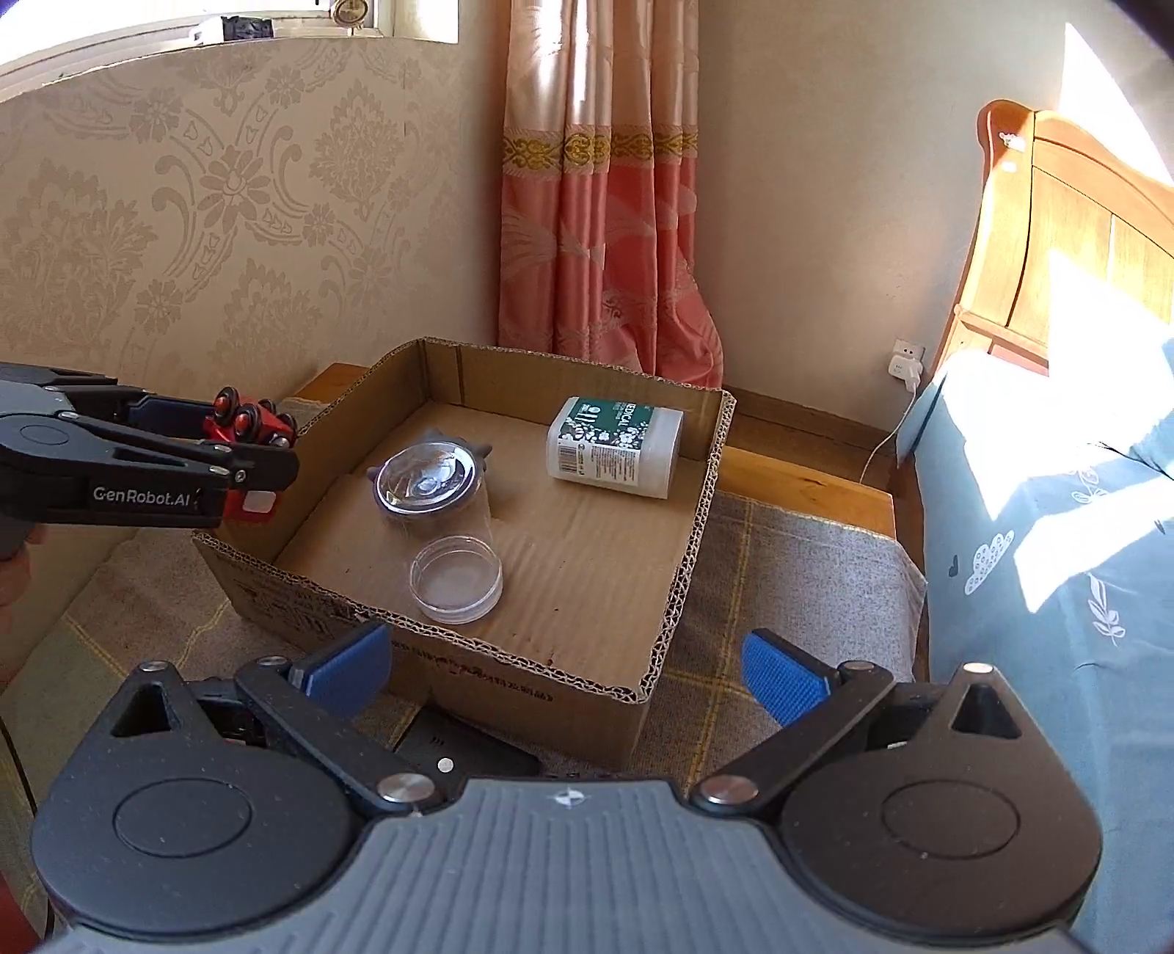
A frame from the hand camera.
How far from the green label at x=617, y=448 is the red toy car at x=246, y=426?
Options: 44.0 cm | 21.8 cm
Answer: 21.8 cm
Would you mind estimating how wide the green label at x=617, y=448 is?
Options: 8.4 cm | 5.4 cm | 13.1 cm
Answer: 5.4 cm
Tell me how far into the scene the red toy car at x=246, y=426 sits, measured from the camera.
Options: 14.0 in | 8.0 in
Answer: 8.0 in
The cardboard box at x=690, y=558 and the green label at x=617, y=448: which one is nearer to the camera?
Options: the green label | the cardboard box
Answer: the cardboard box
